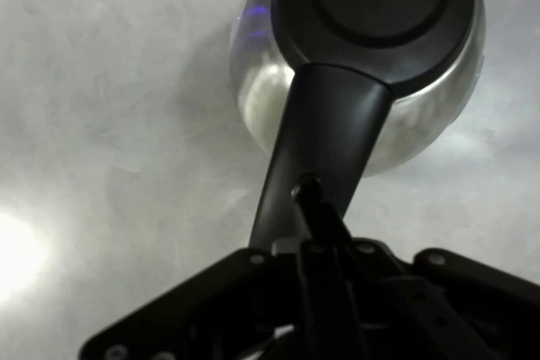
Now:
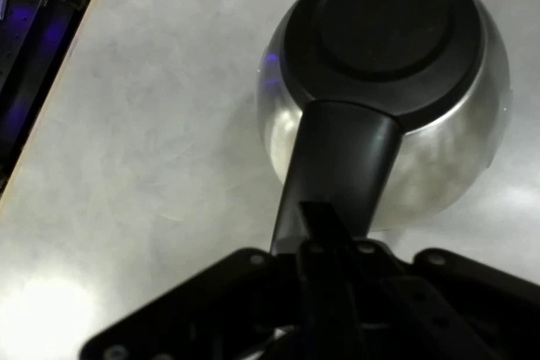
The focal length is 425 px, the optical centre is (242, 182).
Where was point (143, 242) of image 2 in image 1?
[99, 195]
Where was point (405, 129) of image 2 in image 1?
[395, 97]
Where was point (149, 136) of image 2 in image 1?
[98, 82]
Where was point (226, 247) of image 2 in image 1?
[188, 197]
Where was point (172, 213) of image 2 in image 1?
[130, 164]
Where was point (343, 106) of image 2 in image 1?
[339, 73]
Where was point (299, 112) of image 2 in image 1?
[291, 72]
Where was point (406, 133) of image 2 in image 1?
[395, 101]
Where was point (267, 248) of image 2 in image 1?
[229, 197]
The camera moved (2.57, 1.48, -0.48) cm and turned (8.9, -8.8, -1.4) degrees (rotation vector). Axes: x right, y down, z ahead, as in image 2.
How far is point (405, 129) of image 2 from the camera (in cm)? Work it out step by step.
Match in image 1: (395, 97)
Lens distortion: small
Corrected for the turn = (395, 97) rotated by (-8.9, 8.8, 1.4) degrees = (471, 165)
Shift in x = 471 - 405 = 66 px
Pixels from centre = 471 - 242 = 229 px
Depth = (focal length × move right - pixels from centre × move ahead) / shift = (425 × 2.57 - 229 × (-0.48)) / 66 = (1092.25 - (-109.92)) / 66 = 1202.17 / 66 = 18.2 cm
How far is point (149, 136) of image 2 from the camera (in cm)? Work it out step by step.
Match in image 1: (98, 82)
Lens distortion: small
Corrected for the turn = (98, 82) rotated by (-8.9, 8.8, 1.4) degrees = (172, 150)
Shift in x = 172 - 149 = 23 px
Pixels from centre = 172 - 242 = -70 px
Depth = (focal length × move right - pixels from centre × move ahead) / shift = (425 × 2.57 - (-70) × (-0.48)) / 23 = (1092.25 - 33.6) / 23 = 1058.65 / 23 = 46.0 cm
